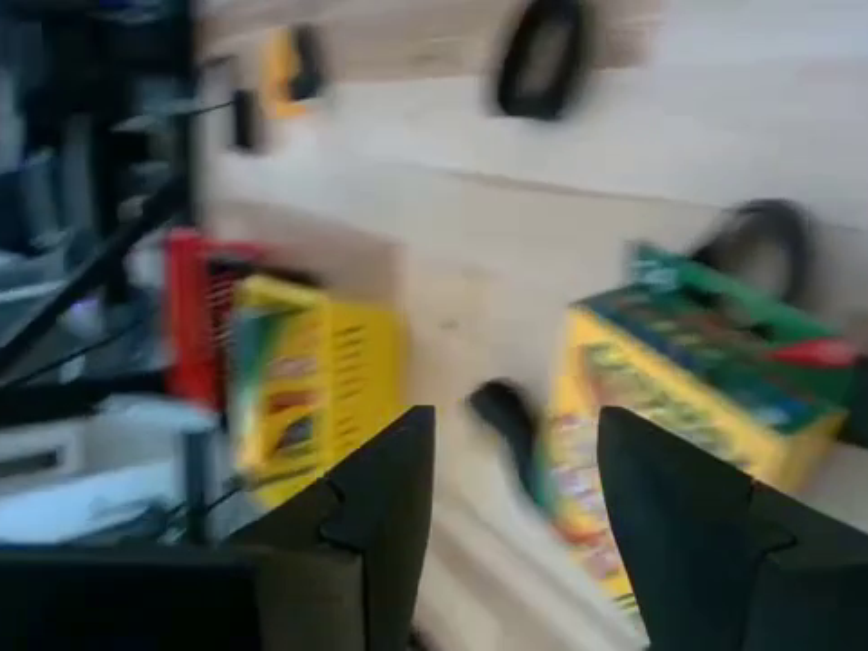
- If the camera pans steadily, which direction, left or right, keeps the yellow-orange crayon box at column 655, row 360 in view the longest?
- Right
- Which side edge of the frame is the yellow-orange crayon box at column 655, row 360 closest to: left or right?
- Right
